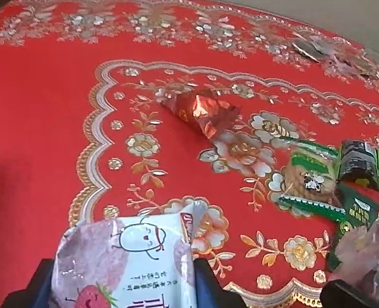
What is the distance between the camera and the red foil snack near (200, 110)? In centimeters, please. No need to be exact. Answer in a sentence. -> The red foil snack near (200, 110) appears at a camera distance of 24 cm.
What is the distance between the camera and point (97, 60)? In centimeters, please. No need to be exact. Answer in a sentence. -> Point (97, 60) appears at a camera distance of 32 cm.
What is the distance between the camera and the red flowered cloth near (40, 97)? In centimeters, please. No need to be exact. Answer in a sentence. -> The red flowered cloth near (40, 97) appears at a camera distance of 26 cm.
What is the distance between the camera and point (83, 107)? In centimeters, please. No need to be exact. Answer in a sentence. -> Point (83, 107) appears at a camera distance of 26 cm.
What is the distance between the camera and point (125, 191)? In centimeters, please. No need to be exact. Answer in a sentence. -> Point (125, 191) appears at a camera distance of 21 cm.
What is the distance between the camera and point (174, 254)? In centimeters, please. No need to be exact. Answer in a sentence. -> Point (174, 254) appears at a camera distance of 10 cm.
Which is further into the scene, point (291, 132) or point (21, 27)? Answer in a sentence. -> Seen from the camera, of point (291, 132) and point (21, 27) the further one is point (21, 27).
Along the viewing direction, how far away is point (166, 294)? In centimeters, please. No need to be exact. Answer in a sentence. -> From the lens, point (166, 294) is about 9 cm away.
